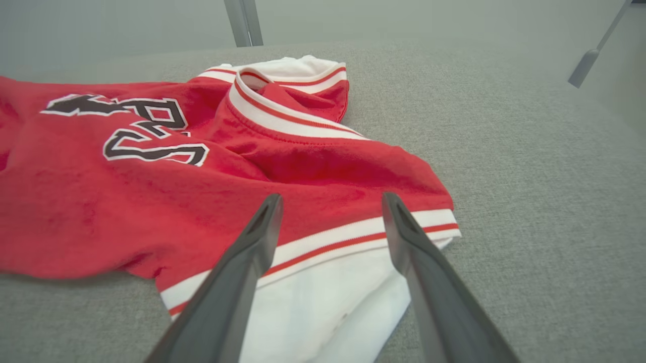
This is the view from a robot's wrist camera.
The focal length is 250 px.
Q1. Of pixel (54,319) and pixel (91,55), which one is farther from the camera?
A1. Pixel (91,55)

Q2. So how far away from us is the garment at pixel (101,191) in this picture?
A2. 157 mm

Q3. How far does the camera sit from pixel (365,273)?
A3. 133 mm

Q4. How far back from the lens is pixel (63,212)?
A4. 149 mm

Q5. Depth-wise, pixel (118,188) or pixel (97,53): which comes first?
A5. Pixel (118,188)

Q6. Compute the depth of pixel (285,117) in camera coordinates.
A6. 178 mm

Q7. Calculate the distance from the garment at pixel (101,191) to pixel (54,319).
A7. 75 mm

